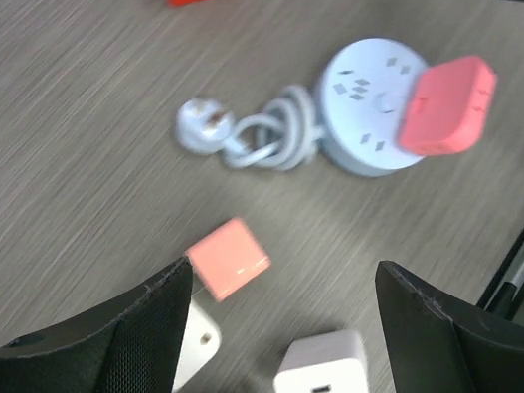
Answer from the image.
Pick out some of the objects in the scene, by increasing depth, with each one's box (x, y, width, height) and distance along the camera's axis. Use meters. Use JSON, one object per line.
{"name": "pink sticky note", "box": [398, 56, 98, 100], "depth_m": 0.256}
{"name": "pink sticky note", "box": [185, 218, 85, 83], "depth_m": 0.261}
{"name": "white round power strip", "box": [316, 38, 112, 139], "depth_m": 0.285}

